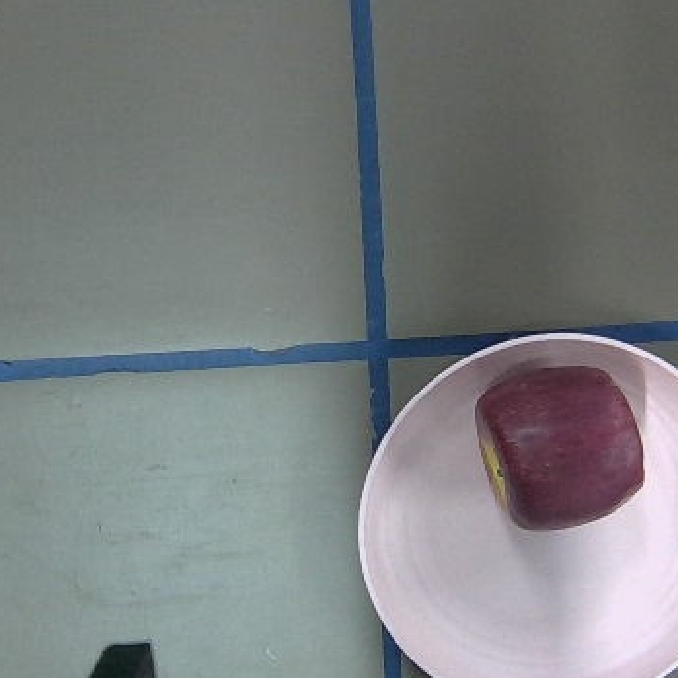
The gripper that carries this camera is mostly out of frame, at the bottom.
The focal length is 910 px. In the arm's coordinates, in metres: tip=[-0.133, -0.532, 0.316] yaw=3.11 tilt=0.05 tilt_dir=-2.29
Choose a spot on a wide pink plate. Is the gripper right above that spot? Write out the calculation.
Wide pink plate: pixel (562, 622)
Spot straight below the gripper: (379, 418)
Gap right in the picture: about 0.096 m
Gap up in the picture: about -0.111 m
Picture right, in the arm's axes = (cos(yaw), sin(yaw)) = (cos(3.11), sin(3.11)) = (-1.000, 0.032)
Picture up, in the arm's axes = (-sin(yaw), cos(yaw)) = (-0.032, -1.000)
Move = gap right * picture right + gap up * picture up = 0.096 * (-1.000, 0.032) + (-0.111) * (-0.032, -1.000) = (-0.092, 0.114) m
New position = tip + move = (-0.133, -0.532) + (-0.092, 0.114) = (-0.225, -0.418) m
Length of the move = sqrt((-0.092)^2 + 0.114^2) = 0.146 m
Lined up (within 0.02 m)? 0.146 >= 0.02, so no
